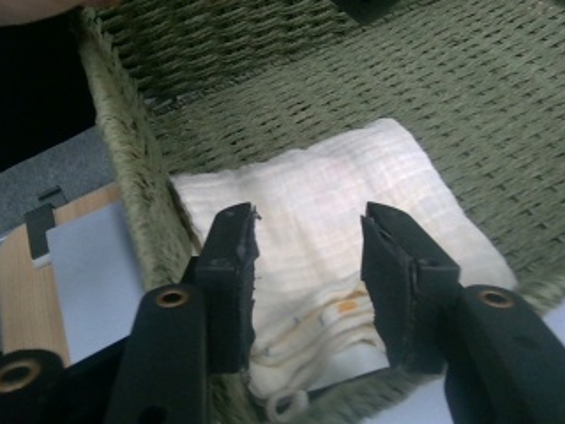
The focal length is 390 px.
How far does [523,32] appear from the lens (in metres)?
0.314

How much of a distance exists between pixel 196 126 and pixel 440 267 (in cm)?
25.5

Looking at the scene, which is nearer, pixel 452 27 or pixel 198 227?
pixel 198 227

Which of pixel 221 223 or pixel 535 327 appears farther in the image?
pixel 221 223

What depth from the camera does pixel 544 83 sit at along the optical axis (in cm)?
28.0

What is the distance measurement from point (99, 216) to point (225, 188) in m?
0.106

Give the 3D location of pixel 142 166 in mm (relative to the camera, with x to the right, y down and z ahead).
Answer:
(-49, -16, 134)

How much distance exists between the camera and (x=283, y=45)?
31.4 centimetres

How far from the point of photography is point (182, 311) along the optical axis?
6.5 cm

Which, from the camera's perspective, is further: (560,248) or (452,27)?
(452,27)

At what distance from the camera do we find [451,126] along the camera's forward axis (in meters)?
0.268

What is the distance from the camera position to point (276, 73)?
1.049 ft

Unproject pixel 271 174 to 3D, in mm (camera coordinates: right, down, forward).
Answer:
(-7, -22, 225)

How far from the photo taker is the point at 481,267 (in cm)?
18.5

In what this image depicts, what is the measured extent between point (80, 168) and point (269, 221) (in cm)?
118.3

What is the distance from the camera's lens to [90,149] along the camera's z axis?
124.3 centimetres

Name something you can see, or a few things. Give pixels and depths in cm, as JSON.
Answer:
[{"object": "folded cream cloth", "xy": [327, 219], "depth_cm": 21.5}]

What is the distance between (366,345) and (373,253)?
0.079m
